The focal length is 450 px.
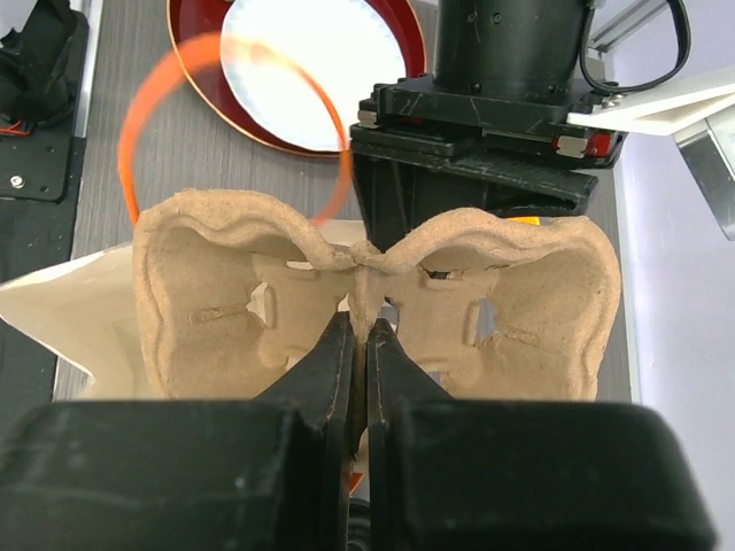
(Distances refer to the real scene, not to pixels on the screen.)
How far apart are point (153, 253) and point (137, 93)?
39.2 centimetres

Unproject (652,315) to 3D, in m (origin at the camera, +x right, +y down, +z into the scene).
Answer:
(0.416, 0.059, 0.653)

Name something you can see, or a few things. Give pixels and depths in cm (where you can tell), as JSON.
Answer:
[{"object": "red plate", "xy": [188, 40], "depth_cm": 47.6}, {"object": "orange ring", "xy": [149, 110]}, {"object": "pulp cup carrier", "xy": [258, 299]}]

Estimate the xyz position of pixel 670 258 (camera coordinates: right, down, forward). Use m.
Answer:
(0.428, -0.023, 0.634)

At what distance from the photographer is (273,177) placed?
0.502m

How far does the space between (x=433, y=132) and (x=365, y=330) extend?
0.301 feet

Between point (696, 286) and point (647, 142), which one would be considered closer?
point (696, 286)

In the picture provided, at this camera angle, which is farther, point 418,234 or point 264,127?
point 264,127

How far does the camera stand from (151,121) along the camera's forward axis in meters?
0.466

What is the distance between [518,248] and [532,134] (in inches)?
1.81

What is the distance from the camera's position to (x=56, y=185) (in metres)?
0.420

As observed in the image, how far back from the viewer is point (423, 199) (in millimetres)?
201

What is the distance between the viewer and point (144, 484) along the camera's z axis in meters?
0.031

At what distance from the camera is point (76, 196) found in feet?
1.411

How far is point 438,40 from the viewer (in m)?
0.174

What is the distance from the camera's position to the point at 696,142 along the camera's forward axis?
0.143 m

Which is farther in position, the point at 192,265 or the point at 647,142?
the point at 647,142

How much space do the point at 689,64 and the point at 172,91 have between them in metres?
0.690
